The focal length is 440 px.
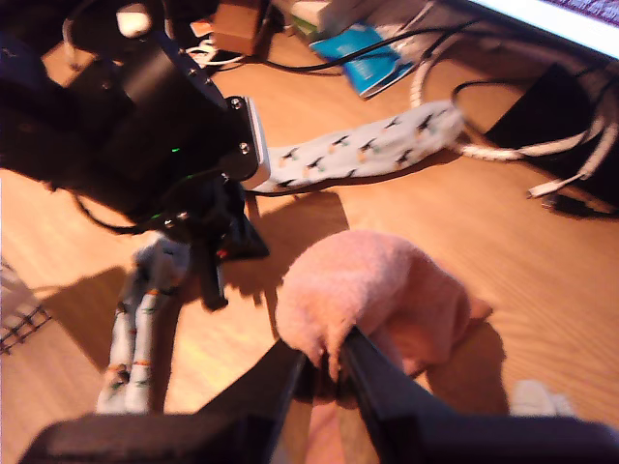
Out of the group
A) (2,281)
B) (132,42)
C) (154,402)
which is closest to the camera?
(154,402)

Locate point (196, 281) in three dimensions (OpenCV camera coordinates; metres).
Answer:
(-0.123, 0.049, 0.454)

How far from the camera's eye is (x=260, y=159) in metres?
0.302

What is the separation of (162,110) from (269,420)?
23.5 centimetres

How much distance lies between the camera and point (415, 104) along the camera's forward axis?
0.521 m

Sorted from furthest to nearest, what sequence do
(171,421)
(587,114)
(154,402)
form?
(587,114), (154,402), (171,421)

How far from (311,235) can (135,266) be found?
175mm

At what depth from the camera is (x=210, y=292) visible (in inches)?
13.15

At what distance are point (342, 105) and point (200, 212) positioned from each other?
289 mm

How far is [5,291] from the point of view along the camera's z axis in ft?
3.887

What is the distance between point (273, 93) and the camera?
0.581 metres

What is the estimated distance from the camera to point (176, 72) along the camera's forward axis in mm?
254

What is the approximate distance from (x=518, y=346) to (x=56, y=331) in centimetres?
130.6

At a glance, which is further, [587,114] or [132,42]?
[132,42]

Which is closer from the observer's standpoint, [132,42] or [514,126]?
[514,126]

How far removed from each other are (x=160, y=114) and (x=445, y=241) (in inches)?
11.71

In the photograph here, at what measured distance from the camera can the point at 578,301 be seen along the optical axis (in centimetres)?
39.6

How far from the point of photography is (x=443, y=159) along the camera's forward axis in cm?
49.3

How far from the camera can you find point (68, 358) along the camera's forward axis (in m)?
1.232

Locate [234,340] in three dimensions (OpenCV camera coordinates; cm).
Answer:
(-7.7, 10.1, 41.7)

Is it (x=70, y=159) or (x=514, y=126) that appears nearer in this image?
(x=70, y=159)

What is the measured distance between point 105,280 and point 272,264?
0.179 m

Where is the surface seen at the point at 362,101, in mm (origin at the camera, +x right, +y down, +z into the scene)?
(58, -168, 553)
